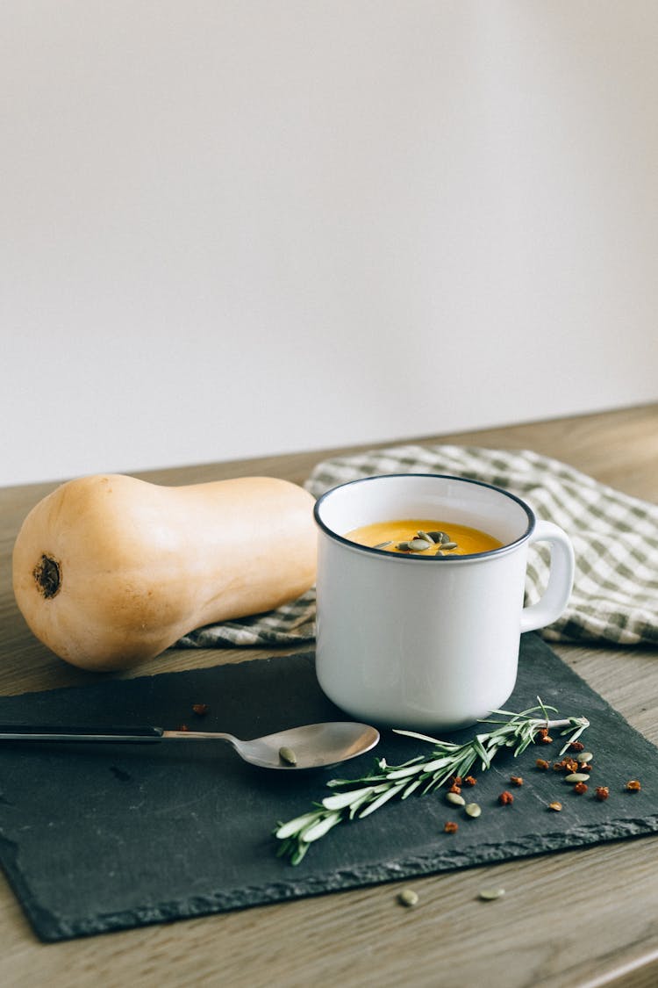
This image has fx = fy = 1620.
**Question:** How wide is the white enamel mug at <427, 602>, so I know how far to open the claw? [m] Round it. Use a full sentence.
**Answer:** In reality, the white enamel mug at <427, 602> is 0.09 m wide.

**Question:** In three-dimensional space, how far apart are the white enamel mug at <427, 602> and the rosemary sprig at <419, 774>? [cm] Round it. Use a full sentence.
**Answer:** The white enamel mug at <427, 602> and the rosemary sprig at <419, 774> sit about 7 cm from each other.

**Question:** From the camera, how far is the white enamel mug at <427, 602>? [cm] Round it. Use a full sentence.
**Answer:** Seen from the camera, the white enamel mug at <427, 602> lies at a depth of 64 cm.

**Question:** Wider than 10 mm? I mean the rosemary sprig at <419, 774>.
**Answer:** Yes

